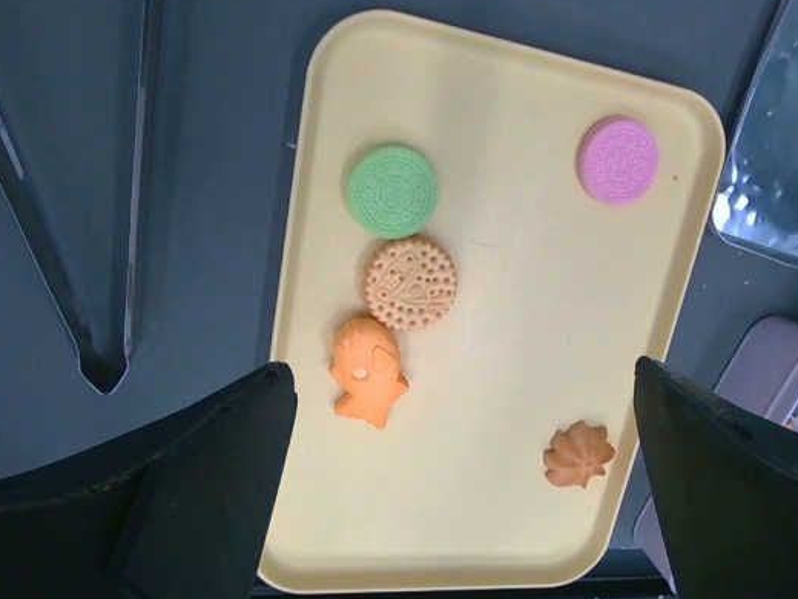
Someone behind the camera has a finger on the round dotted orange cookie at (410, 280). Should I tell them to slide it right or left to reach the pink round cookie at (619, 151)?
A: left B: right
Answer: B
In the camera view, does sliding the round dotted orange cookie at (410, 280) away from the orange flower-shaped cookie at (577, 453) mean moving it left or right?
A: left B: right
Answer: A
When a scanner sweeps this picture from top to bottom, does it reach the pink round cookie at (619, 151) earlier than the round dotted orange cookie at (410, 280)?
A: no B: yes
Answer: B
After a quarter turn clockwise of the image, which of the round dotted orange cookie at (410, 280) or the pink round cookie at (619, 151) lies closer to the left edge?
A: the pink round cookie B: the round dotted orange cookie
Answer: B
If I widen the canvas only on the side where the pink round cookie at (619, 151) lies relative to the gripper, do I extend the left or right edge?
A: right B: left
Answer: A
